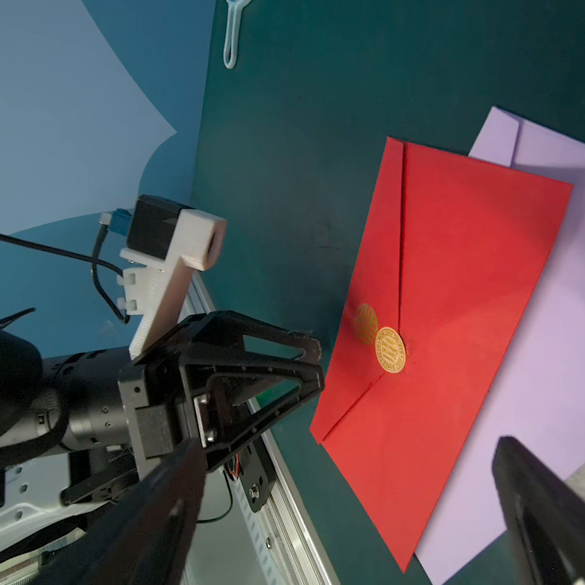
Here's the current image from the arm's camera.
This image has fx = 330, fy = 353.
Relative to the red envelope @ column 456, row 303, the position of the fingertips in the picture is lower.
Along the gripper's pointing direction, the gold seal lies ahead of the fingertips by 0.103 m.
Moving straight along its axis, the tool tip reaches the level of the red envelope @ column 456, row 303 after 0.084 m.
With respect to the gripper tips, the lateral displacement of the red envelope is 0.058 m to the right.
